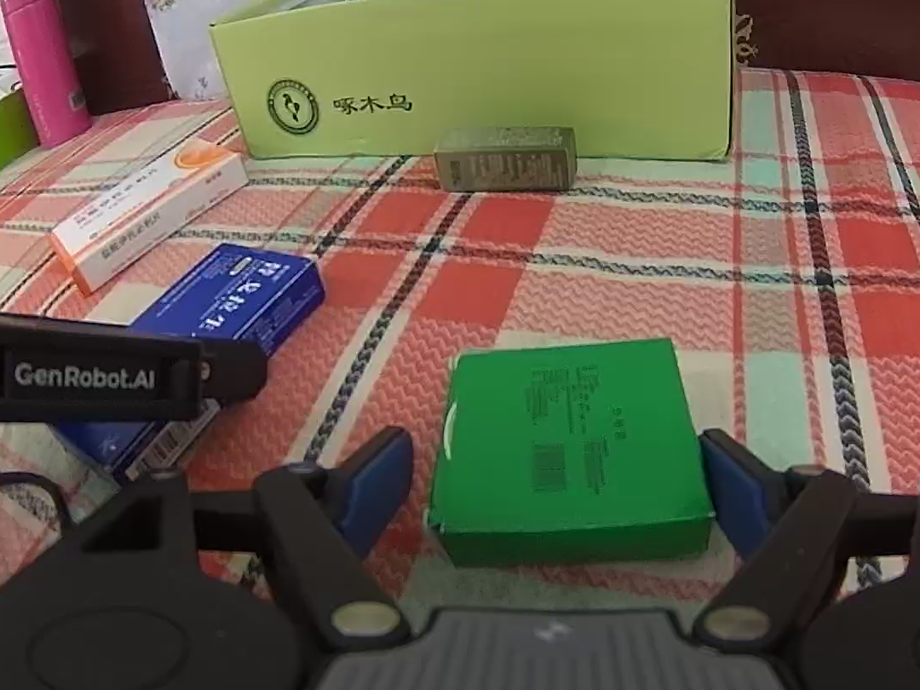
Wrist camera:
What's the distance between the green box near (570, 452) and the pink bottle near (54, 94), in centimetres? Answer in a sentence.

The green box near (570, 452) and the pink bottle near (54, 94) sit about 64.9 centimetres from each other.

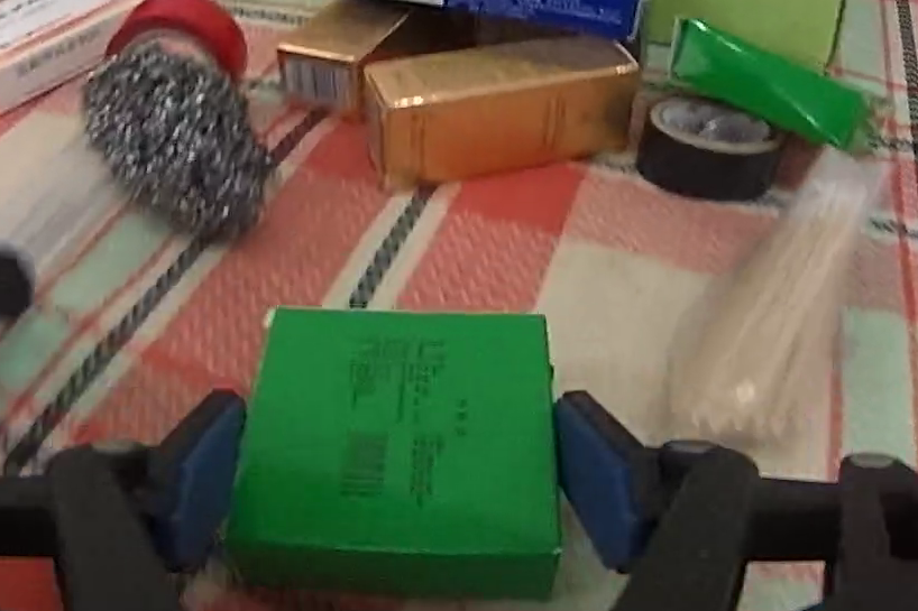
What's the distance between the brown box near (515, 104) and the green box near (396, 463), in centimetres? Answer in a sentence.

The brown box near (515, 104) and the green box near (396, 463) sit about 13.5 centimetres from each other.

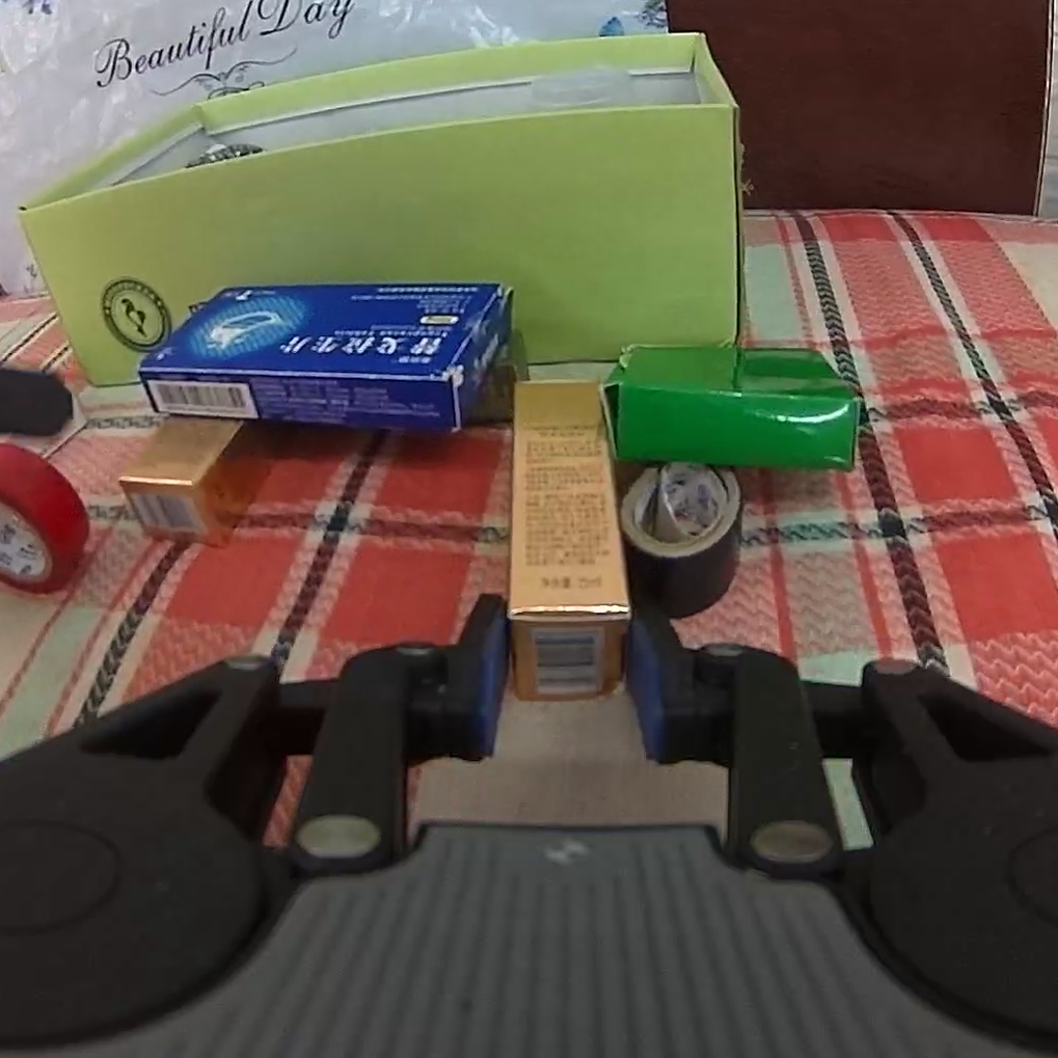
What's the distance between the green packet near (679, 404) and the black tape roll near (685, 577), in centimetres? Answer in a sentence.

The green packet near (679, 404) and the black tape roll near (685, 577) sit about 4.3 centimetres from each other.

